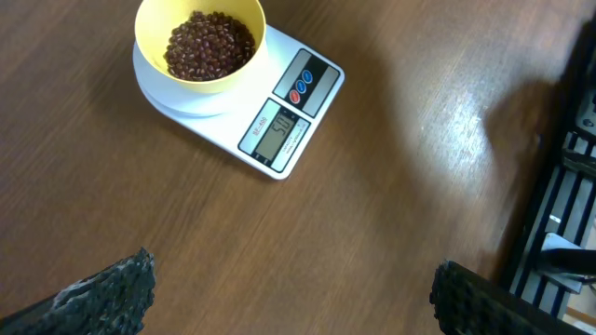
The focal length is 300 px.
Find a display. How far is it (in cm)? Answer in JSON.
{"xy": [277, 131], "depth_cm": 33.1}
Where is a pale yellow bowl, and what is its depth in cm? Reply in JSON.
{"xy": [162, 14], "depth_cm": 29.9}
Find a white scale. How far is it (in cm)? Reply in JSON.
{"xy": [257, 119], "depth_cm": 32.9}
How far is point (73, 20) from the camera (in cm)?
36.6
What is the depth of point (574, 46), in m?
0.404
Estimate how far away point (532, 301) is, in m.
0.311
